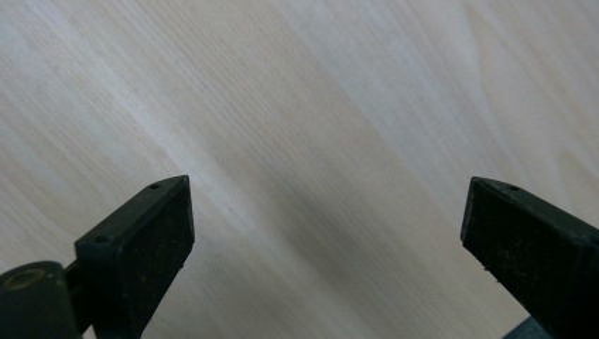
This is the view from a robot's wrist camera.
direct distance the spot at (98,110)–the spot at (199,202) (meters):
0.062
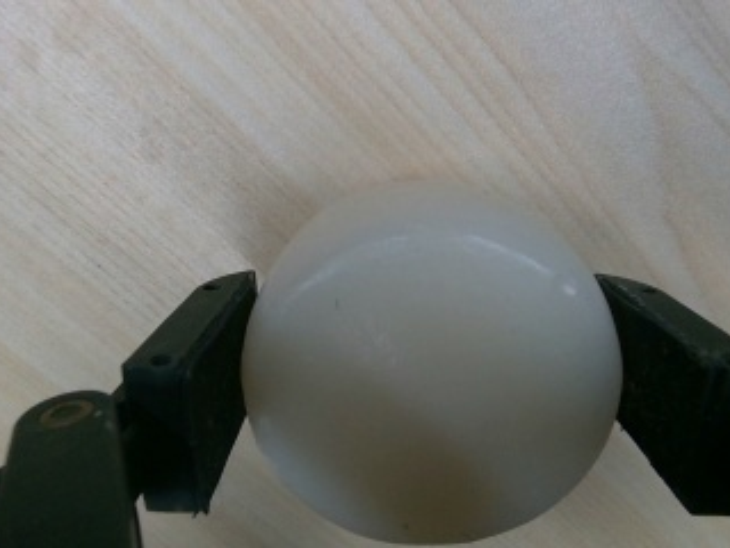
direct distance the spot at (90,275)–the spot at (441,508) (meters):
0.096
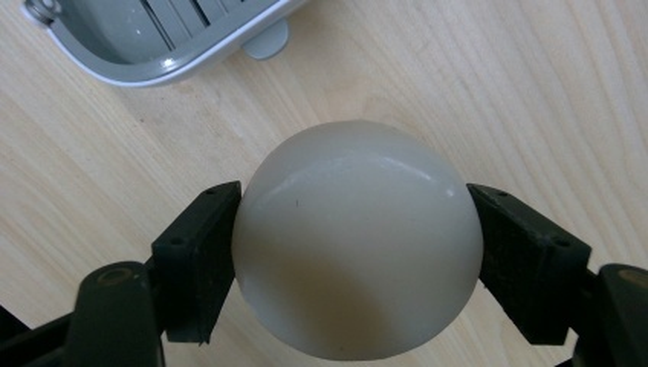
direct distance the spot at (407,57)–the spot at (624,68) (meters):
0.112
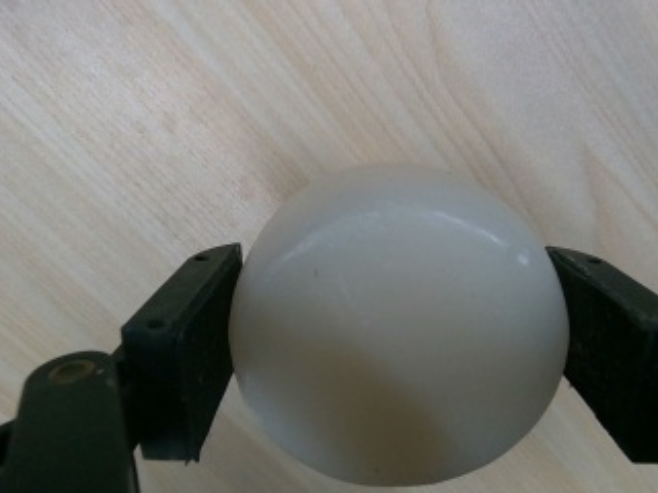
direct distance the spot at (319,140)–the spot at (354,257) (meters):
0.073
